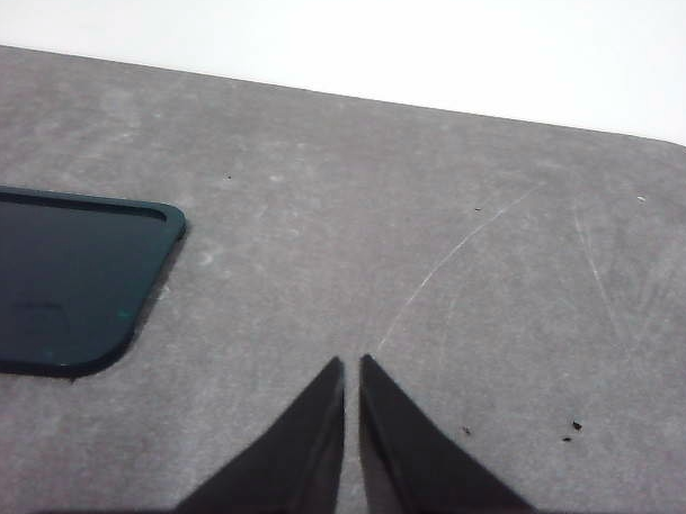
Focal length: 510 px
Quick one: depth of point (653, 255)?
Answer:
about 43.6 cm
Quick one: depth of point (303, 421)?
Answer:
about 9.0 cm
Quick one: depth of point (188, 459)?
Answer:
about 22.5 cm
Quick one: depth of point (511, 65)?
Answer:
about 65.1 cm
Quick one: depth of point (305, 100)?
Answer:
about 65.4 cm
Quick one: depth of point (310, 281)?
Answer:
about 34.2 cm
